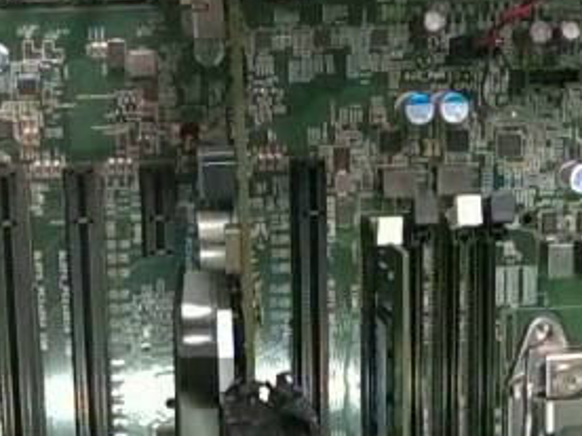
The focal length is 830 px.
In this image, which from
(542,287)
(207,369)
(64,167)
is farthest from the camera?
(542,287)

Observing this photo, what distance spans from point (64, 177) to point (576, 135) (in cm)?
14.2

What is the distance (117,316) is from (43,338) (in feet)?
0.070

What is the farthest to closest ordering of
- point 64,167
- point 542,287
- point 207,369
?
point 542,287 → point 64,167 → point 207,369

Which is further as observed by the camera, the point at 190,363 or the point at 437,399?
the point at 437,399

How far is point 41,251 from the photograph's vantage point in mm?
225

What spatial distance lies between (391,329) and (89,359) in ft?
0.278

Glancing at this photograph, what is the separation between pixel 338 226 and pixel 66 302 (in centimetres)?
7.8

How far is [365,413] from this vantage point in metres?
0.242

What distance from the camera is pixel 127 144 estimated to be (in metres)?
0.224

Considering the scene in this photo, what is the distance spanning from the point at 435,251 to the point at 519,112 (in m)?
0.045

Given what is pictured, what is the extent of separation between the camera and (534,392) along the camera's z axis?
24.5cm

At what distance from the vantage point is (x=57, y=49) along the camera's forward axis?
0.218m

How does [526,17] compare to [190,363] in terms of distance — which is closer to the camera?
[190,363]

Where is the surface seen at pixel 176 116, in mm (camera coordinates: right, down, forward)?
(-31, -28, 224)

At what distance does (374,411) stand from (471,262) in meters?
0.051

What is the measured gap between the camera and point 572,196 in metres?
0.240

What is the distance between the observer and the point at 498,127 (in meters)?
0.235

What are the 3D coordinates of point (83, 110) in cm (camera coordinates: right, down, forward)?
(-5.6, -2.9, 22.1)

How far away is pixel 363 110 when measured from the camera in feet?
0.754

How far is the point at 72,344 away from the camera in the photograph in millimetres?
230

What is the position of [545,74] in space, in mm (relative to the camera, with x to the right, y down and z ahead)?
(69, -39, 230)

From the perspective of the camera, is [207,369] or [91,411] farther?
[91,411]
